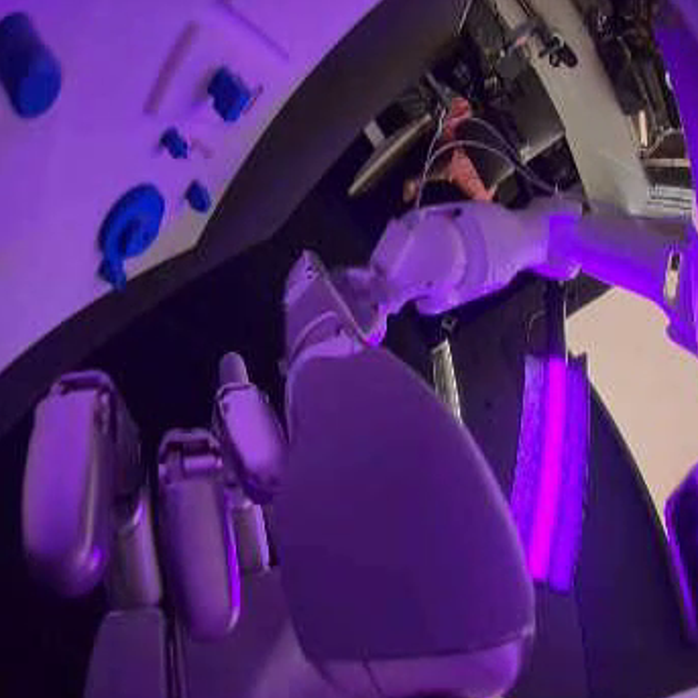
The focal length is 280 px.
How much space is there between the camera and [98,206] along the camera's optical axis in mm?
128

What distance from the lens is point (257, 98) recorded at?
0.645ft

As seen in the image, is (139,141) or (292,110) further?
(292,110)

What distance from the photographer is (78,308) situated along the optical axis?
0.555 feet

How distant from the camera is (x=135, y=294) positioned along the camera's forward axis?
0.272 m

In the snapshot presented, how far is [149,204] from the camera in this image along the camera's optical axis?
166mm

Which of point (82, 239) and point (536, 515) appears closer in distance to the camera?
point (82, 239)

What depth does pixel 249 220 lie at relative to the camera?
19.00 inches

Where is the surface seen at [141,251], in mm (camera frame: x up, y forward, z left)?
(73, 185, 169)

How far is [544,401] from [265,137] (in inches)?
22.69

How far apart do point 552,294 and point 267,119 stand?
628 millimetres

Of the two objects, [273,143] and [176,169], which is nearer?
[176,169]

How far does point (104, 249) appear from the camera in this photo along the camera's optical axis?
0.152 meters

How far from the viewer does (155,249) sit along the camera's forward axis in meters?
0.243

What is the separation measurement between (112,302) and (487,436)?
2332 mm

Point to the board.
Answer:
[78,141]

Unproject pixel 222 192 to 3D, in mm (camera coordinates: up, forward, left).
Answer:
(157, 294, 146)

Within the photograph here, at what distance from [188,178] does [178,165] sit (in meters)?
0.027
